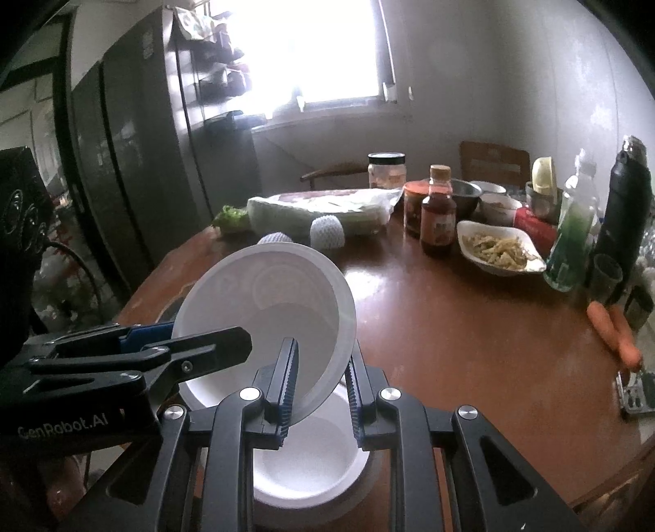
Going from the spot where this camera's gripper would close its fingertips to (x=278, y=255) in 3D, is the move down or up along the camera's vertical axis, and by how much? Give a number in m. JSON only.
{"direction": "up", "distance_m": 0.051}

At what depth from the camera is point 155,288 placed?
0.44m

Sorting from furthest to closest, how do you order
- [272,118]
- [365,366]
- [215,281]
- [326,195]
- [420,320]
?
1. [272,118]
2. [326,195]
3. [420,320]
4. [215,281]
5. [365,366]

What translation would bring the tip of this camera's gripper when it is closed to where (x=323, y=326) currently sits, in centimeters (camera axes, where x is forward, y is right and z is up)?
(2.2, -0.1, 0.9)

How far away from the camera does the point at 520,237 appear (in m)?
0.38

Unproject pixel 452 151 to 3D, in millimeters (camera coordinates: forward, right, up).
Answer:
(1141, 722, 712)

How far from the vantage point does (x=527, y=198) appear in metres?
0.36

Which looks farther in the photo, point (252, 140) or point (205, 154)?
point (252, 140)

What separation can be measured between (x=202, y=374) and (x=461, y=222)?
1.592ft

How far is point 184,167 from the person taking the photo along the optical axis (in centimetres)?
81.6

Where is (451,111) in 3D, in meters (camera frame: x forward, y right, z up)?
(1.015, 0.694, 0.908)

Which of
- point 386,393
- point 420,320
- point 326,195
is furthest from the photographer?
point 326,195

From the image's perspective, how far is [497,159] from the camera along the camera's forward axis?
0.94m

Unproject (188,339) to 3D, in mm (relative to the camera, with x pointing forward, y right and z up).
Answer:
(96, -58, -26)

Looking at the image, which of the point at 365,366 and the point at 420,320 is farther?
the point at 420,320

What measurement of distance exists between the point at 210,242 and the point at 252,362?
513 mm

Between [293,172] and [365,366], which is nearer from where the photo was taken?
[365,366]

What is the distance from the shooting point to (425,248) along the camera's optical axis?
422mm

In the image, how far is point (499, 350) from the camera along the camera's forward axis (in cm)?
23.7

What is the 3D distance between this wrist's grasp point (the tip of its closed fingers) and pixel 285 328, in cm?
3.8

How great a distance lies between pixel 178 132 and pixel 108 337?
97.4 centimetres

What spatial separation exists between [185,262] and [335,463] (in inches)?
20.05

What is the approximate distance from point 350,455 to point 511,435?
0.16 m

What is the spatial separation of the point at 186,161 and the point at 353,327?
1022 mm

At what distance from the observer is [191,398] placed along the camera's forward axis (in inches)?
4.06

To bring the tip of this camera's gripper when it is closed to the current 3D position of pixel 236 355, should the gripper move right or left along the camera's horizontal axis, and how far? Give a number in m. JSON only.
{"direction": "left", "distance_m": 0.042}

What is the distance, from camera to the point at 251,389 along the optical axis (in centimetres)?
7.9
